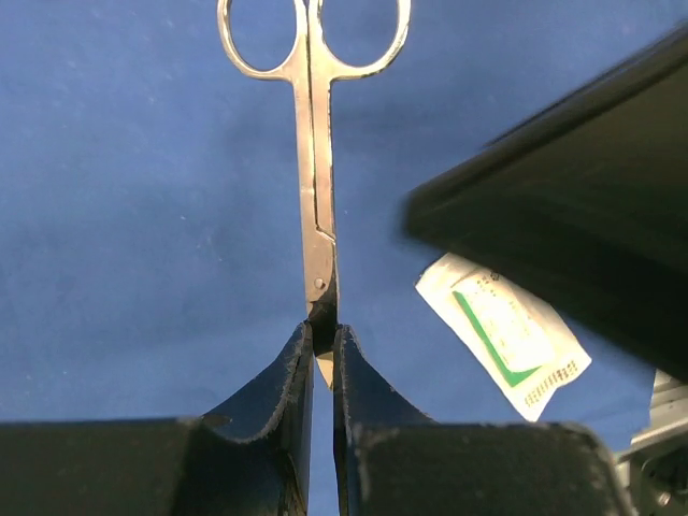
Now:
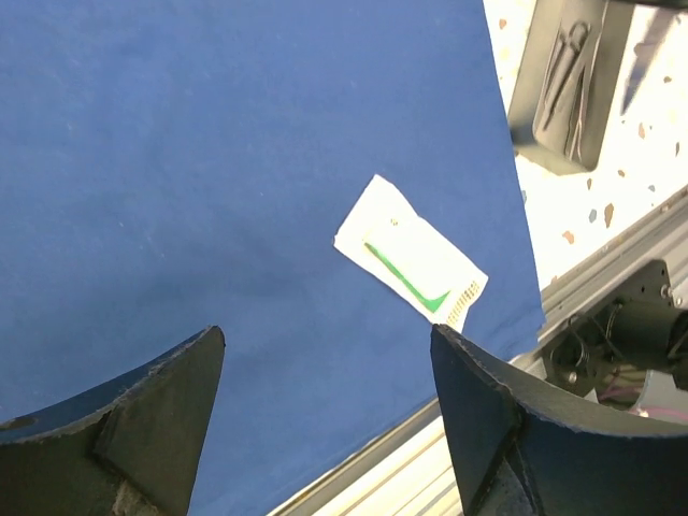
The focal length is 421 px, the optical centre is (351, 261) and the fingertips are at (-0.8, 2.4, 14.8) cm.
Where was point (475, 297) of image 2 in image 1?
[569, 379]
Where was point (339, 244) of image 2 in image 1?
[421, 287]
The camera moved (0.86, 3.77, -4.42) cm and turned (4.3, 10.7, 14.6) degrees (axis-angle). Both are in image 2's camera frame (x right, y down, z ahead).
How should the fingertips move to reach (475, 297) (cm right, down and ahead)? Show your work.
Match in image 1: (569, 379)
Lens distortion: small
Without the rotation = (569, 379) rotated by (-4.3, -10.7, -14.6) degrees = (505, 356)
Disparity in y = 356 - 297 = 59 px
Pixels from centre = 356 - 261 = 95 px
Depth = (focal length * move down - pixels from centre * move ahead) / disparity = (421 * 3.77 - 95 * (-4.42)) / 59 = (1587.17 - (-419.9)) / 59 = 2007.07 / 59 = 34.0 cm
Right of the camera = (x - centre x) * depth / focal length = (475 - 351) * 34.0 / 421 = 10.0 cm
Down from the camera = (y - centre y) * depth / focal length = (297 - 261) * 34.0 / 421 = 2.9 cm
Offset = (right, down, depth) - fingertips = (10.0, 2.9, 34.0) - (-0.8, 2.4, 14.8) = (10.8, 0.5, 19.2) cm
Between the fingers? no
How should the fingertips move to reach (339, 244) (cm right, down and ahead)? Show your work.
Match in image 1: (421, 287)
Lens distortion: small
Without the rotation = (421, 287) rotated by (-4.3, -10.7, -14.6) degrees = (351, 310)
Disparity in y = 310 - 244 = 66 px
Pixels from centre = 310 - 261 = 49 px
Depth = (focal length * move down - pixels from centre * move ahead) / disparity = (421 * 3.77 - 49 * (-4.42)) / 66 = (1587.17 - (-216.58)) / 66 = 1803.75 / 66 = 27.3 cm
Right of the camera = (x - centre x) * depth / focal length = (339 - 351) * 27.3 / 421 = -0.8 cm
Down from the camera = (y - centre y) * depth / focal length = (244 - 261) * 27.3 / 421 = -1.1 cm
Offset = (right, down, depth) - fingertips = (-0.8, -1.1, 27.3) - (-0.8, 2.4, 14.8) = (0.0, -3.5, 12.5) cm
Between the fingers? no
